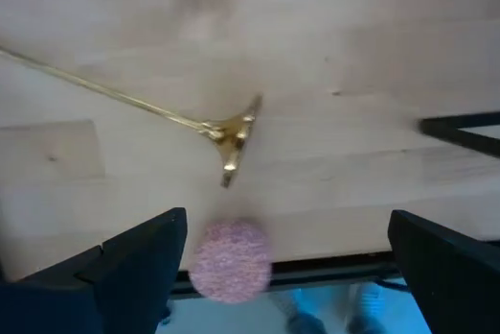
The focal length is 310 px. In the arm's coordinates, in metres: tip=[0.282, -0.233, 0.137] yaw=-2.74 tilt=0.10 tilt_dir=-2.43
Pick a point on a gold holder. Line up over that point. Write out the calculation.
Gold holder: at (230, 146)
Where the gripper would land: (253, 135)
Error right in the image ≈ -0.019 m
Error up in the image ≈ 0.005 m (as if seen from straight overhead; perspective puts the point's pixel below the landing spot)
Image right, in the arm's axes = (cos(yaw), sin(yaw)) = (cos(-2.74), sin(-2.74)) = (-0.920, -0.391)
Image up, in the arm's axes = (-sin(yaw), cos(yaw)) = (0.391, -0.920)
Move = error right × image right + error up × image up = -0.019 × (-0.920, -0.391) + 0.005 × (0.391, -0.920) = (0.019, 0.003) m
Target = tip + move = (0.282, -0.233) + (0.019, 0.003) = (0.301, -0.230) m
Length of the move = √(0.019² + 0.003²) = 0.019 m
Lined up before the move (within 0.02 m)? 0.019 < 0.02, so yes
